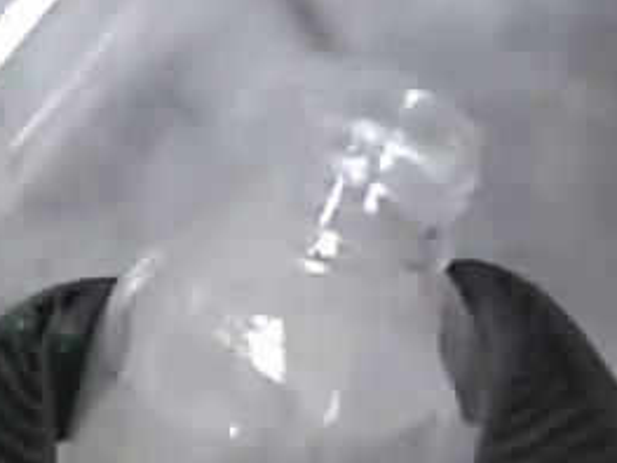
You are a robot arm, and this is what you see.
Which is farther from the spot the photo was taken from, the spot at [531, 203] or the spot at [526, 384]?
the spot at [531, 203]
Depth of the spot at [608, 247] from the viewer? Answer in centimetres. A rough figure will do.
21 cm
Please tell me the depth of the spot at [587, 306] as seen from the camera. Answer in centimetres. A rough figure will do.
22 cm
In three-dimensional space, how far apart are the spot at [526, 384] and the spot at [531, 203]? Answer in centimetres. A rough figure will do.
11 cm
